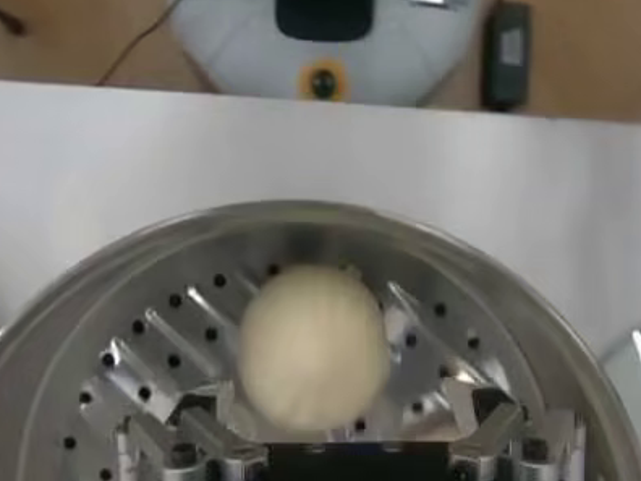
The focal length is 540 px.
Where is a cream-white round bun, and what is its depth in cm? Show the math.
Position in the image: (314, 344)
Opposite edges: (314, 266), (314, 429)
Size in the image = 429 - 266 = 163 px
Physical size ~ 7.4 cm
Distance = focal length * physical size / size in the image = 540 * 7.4 / 163 = 24.5 cm
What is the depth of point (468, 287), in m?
0.269
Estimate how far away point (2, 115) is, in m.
0.405
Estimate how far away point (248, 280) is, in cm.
27.0
